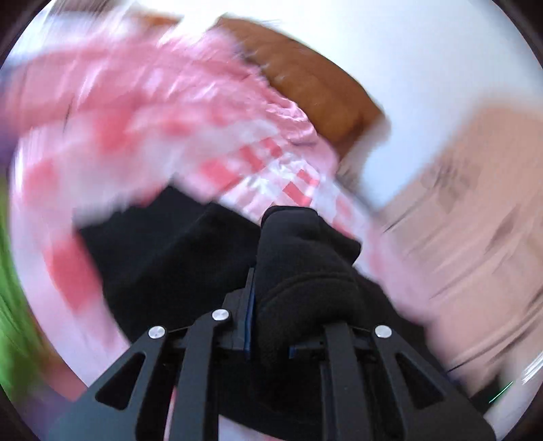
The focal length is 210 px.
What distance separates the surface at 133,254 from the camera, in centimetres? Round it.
14 cm

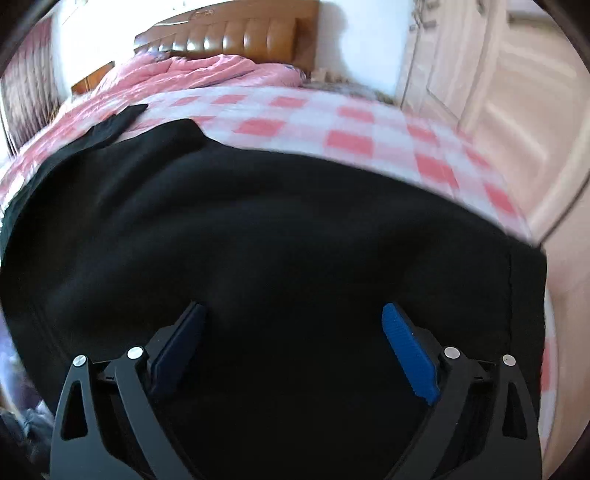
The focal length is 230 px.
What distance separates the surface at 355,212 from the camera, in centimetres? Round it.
14 cm

